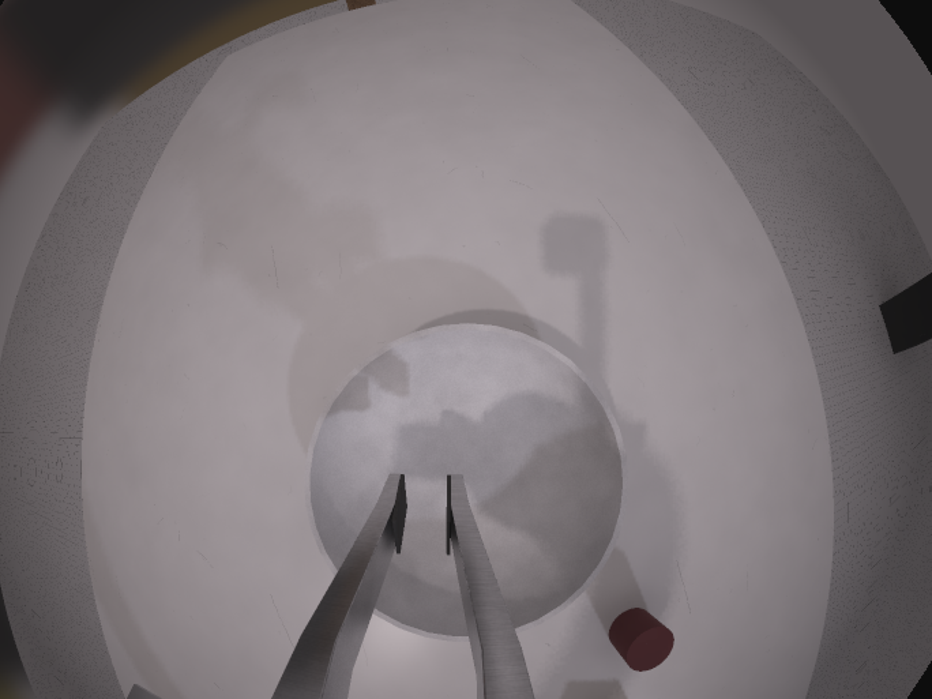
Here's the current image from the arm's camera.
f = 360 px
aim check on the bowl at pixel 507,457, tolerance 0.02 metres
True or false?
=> False.
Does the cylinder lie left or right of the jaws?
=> Right.
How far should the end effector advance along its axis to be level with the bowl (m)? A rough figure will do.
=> 0.05 metres.
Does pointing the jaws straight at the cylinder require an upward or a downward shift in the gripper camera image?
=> Down.
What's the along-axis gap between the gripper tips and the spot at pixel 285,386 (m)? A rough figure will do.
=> 0.08 metres.
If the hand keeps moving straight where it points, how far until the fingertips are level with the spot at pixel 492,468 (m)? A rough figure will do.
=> 0.04 metres.
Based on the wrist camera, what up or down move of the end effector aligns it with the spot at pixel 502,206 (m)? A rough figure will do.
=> Up: 0.12 metres.
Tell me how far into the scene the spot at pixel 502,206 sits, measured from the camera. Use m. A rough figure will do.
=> 0.23 metres.
